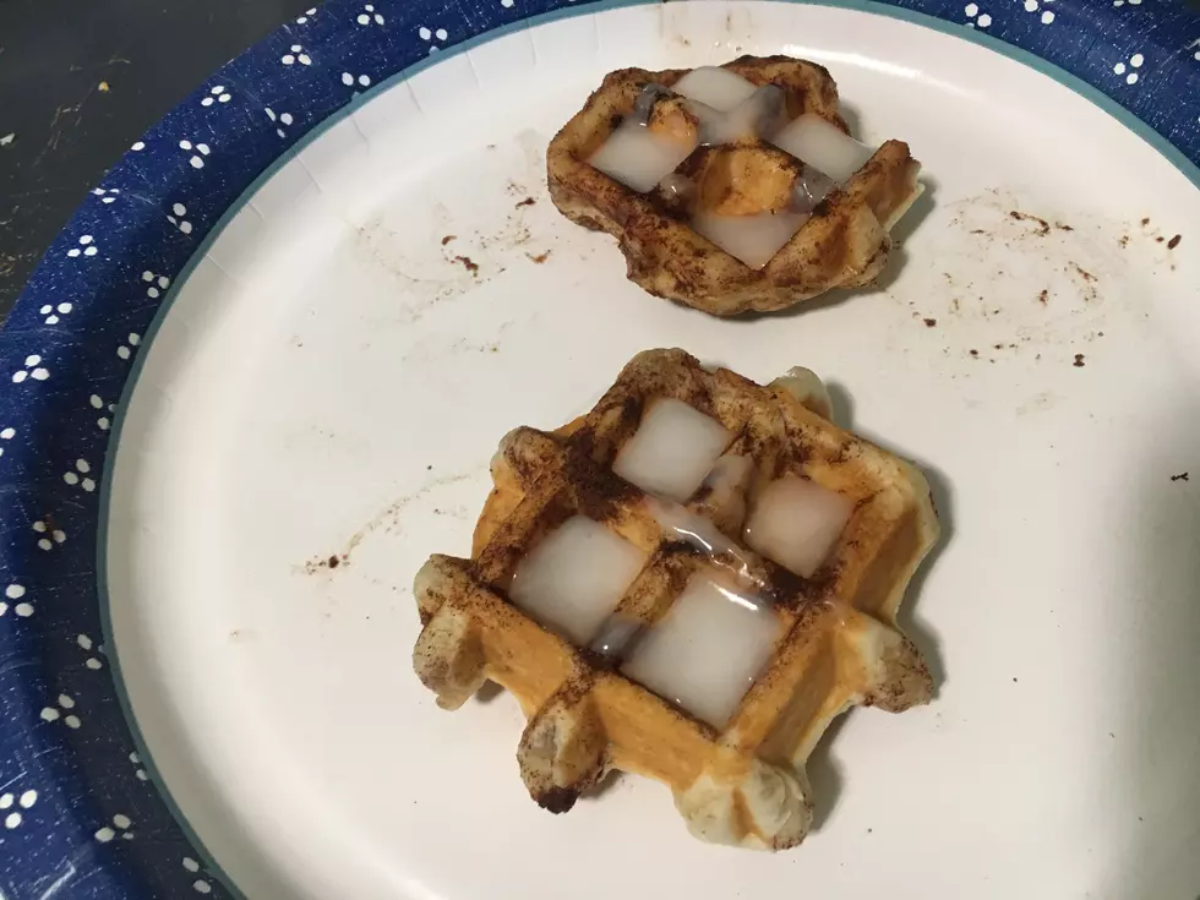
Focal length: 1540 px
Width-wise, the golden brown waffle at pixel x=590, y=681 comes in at 72 millimetres.
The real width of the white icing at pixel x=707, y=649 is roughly 20 millimetres.
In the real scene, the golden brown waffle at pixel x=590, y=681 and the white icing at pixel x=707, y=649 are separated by 18 millimetres, point to point.
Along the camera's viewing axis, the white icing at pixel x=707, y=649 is 223 millimetres out.
